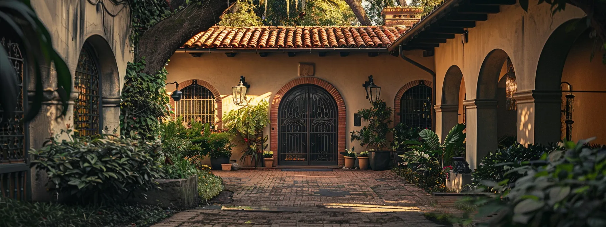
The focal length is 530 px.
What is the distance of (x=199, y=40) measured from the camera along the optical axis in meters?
14.0

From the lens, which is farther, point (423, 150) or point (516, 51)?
point (423, 150)

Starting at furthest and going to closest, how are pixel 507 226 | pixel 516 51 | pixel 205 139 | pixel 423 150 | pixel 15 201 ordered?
pixel 205 139, pixel 423 150, pixel 516 51, pixel 15 201, pixel 507 226

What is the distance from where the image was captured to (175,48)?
9008 millimetres

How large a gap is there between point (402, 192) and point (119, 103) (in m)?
5.05

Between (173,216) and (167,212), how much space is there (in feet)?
0.64

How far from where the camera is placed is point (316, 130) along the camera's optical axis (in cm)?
1474

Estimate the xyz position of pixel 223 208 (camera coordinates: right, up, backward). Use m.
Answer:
(-1.10, -1.32, -7.33)

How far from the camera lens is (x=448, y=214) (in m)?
5.86

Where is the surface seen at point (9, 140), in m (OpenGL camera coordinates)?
(-3.11, -0.28, -5.63)

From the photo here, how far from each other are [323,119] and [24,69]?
31.7 ft

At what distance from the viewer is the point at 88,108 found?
7.90m

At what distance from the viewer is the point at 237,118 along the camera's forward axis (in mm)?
14273

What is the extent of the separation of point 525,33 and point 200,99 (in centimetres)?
955

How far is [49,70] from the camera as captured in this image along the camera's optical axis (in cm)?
587

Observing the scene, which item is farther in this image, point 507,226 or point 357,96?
point 357,96

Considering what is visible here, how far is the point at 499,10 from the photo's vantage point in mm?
8039

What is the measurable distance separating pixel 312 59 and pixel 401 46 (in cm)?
351

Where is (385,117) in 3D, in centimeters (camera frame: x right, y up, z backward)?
(222, -11, -1427)

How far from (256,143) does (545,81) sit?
8933 millimetres

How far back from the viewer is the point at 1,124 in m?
2.04

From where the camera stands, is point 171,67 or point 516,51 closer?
point 516,51

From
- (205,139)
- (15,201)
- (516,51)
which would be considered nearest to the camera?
(15,201)
